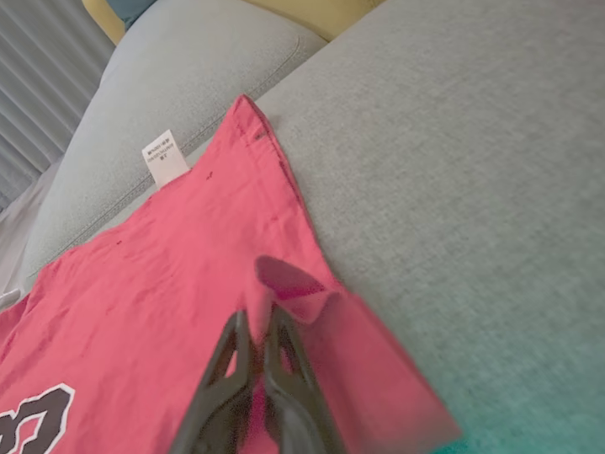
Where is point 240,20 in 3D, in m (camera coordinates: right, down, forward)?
(-0.104, -0.333, 0.719)

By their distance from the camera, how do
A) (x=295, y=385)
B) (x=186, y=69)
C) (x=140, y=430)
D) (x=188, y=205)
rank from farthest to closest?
(x=186, y=69) → (x=188, y=205) → (x=140, y=430) → (x=295, y=385)

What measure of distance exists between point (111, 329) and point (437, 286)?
0.478ft

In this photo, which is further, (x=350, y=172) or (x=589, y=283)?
(x=350, y=172)

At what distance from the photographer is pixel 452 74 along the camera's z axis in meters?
0.193

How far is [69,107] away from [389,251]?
3.868 m

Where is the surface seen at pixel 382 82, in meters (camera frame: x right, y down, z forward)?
(0.038, -0.070, 0.221)

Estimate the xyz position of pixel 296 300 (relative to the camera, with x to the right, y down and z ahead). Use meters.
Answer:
(-0.002, 0.023, 0.127)

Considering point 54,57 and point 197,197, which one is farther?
point 54,57

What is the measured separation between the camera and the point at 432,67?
0.673 ft

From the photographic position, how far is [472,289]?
11.8 centimetres

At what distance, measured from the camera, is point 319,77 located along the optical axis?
0.925 feet

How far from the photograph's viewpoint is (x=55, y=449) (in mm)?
151

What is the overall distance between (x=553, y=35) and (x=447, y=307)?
0.401ft

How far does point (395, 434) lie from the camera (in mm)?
96

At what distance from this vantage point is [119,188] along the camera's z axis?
534mm

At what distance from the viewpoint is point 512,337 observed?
10.5cm

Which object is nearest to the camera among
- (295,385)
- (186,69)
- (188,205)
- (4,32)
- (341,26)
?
(295,385)

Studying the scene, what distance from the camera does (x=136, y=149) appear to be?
0.552 metres

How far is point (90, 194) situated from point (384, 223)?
519 mm

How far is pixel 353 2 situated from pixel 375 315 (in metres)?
0.451

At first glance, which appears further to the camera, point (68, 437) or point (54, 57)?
point (54, 57)

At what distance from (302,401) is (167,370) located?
3.63 inches
